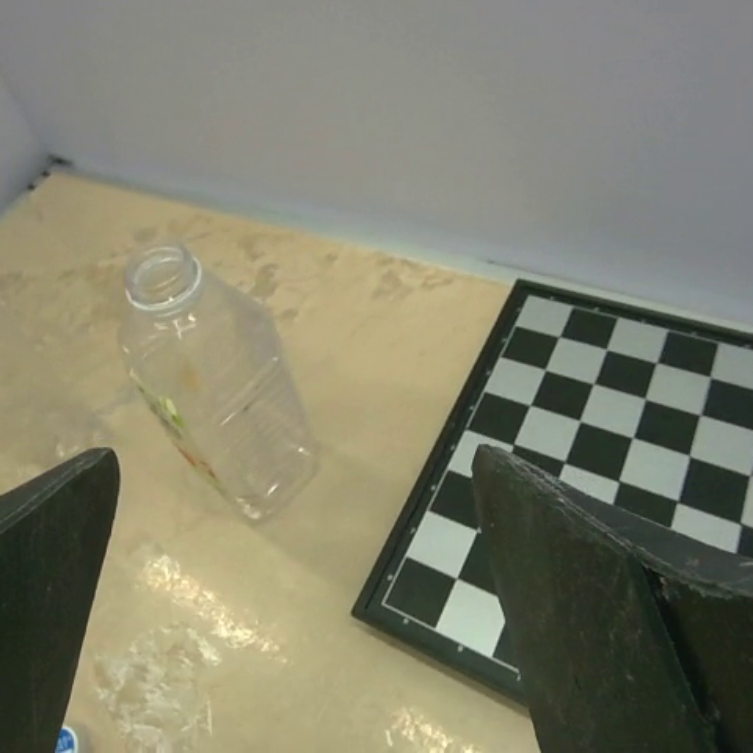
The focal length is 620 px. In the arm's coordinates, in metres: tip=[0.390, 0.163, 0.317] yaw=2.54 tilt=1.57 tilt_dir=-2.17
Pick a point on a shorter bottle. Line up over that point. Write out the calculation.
Shorter bottle: pixel (201, 349)
Where the gripper would land: (396, 721)
Error right in the picture ≈ -0.072 m
Error up in the picture ≈ 0.142 m
Picture right, in the arm's axes = (cos(yaw), sin(yaw)) = (cos(2.54), sin(2.54)) = (-0.824, 0.566)
Picture up, in the arm's axes = (-sin(yaw), cos(yaw)) = (-0.566, -0.824)
Move = error right × picture right + error up × picture up = -0.072 × (-0.824, 0.566) + 0.142 × (-0.566, -0.824) = (-0.021, -0.158) m
Target = tip + move = (0.390, 0.163) + (-0.021, -0.158) = (0.369, 0.005) m
Distance to move = √((-0.021)² + (-0.158)²) = 0.159 m
Already lined up (within 0.02 m)? 0.159 ≥ 0.02, so no
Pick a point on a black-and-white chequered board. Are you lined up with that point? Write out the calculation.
Black-and-white chequered board: pixel (654, 411)
Where the gripper would land: (396, 721)
Error right in the picture ≈ 0.203 m
Error up in the picture ≈ 0.182 m
Picture right, in the arm's axes = (cos(yaw), sin(yaw)) = (cos(2.54), sin(2.54)) = (-0.824, 0.566)
Picture up, in the arm's axes = (-sin(yaw), cos(yaw)) = (-0.566, -0.824)
Move = error right × picture right + error up × picture up = 0.203 × (-0.824, 0.566) + 0.182 × (-0.566, -0.824) = (-0.270, -0.035) m
Target = tip + move = (0.390, 0.163) + (-0.270, -0.035) = (0.120, 0.128) m
Distance to move = √((-0.270)² + (-0.035)²) = 0.272 m
Lined up (within 0.02 m)? 0.272 ≥ 0.02, so no
